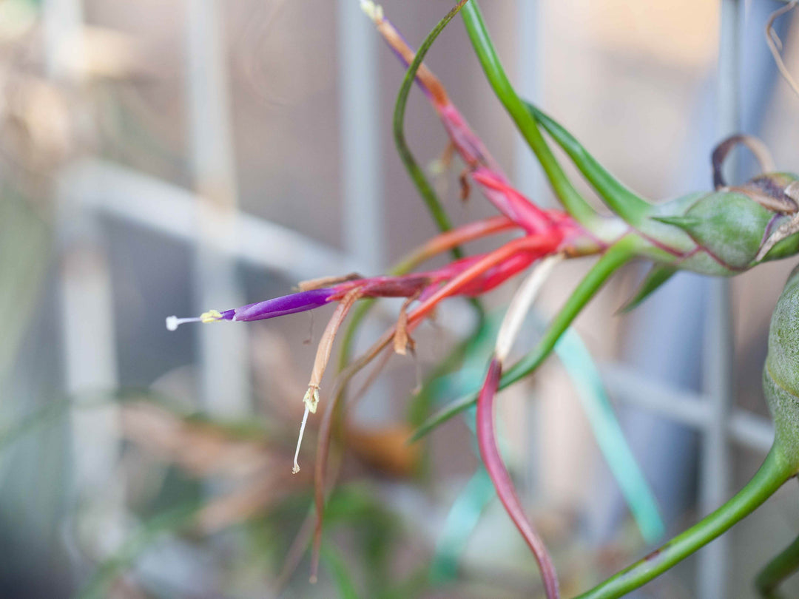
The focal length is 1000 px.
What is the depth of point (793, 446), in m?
0.18
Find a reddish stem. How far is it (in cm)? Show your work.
Pixel: (484, 266)
Opposite edges: (408, 319), (556, 231)
Apparent size = sqrt((556 - 408)^2 + (319 - 231)^2) = 172 px
Physical size ≈ 3.6 cm
Depth = focal length * physical size / apparent size = 1000 * 3.6 / 172 = 20.9 cm
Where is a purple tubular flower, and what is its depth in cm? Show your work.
Pixel: (262, 308)
Opposite edges: (166, 325), (339, 291)
Apparent size = sqrt((339 - 166)^2 + (325 - 291)^2) = 176 px
Physical size ≈ 3.3 cm
Depth = focal length * physical size / apparent size = 1000 * 3.3 / 176 = 18.8 cm
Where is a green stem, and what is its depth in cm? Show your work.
Pixel: (552, 330)
Opposite edges: (411, 438), (640, 240)
Apparent size = sqrt((640 - 411)^2 + (438 - 240)^2) = 303 px
Physical size ≈ 6.3 cm
Depth = focal length * physical size / apparent size = 1000 * 6.3 / 303 = 20.8 cm
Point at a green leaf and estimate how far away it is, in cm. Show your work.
Pixel: (649, 286)
Opposite edges: (620, 313), (673, 266)
Apparent size = sqrt((673 - 620)^2 + (313 - 266)^2) = 71 px
Physical size ≈ 1.5 cm
Depth = focal length * physical size / apparent size = 1000 * 1.5 / 71 = 21.1 cm
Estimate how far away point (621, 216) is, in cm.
20.9
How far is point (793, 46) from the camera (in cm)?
30.0
